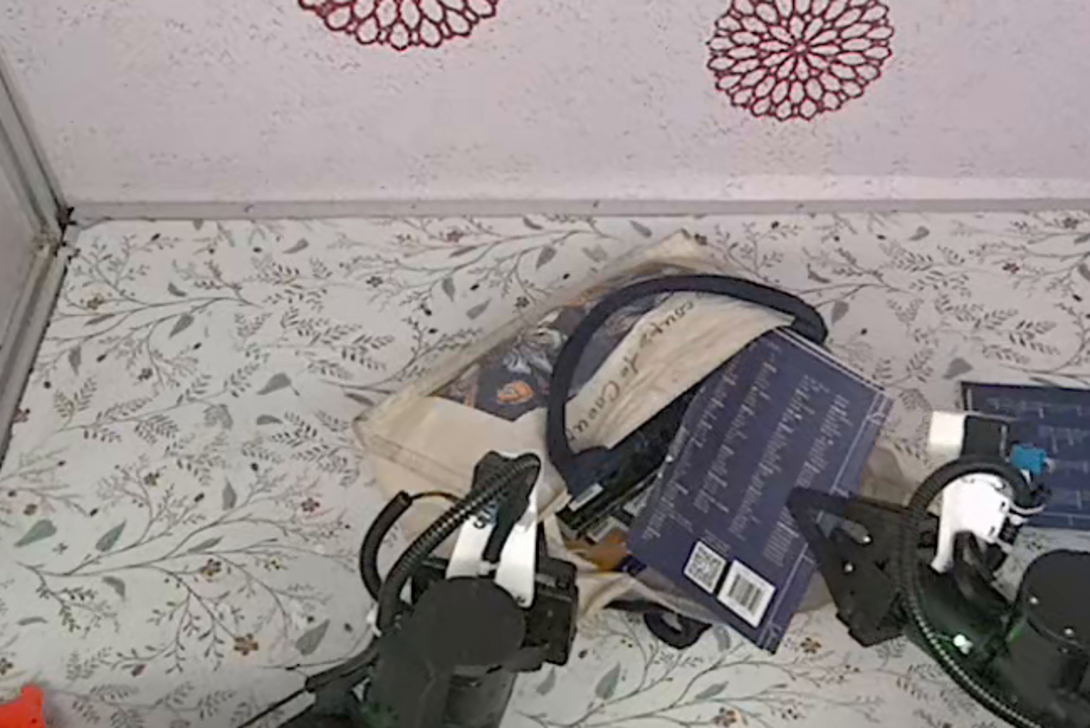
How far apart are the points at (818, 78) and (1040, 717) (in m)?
0.675
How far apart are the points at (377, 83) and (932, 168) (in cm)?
55.0
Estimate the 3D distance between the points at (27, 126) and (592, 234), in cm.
54.7
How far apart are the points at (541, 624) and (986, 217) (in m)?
0.709
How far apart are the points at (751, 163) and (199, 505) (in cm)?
61.8
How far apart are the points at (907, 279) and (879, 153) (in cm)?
13.2
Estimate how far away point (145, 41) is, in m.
1.127
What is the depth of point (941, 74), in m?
1.166
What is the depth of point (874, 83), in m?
1.175
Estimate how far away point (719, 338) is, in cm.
82.4
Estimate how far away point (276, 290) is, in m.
1.173
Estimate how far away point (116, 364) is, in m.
1.124
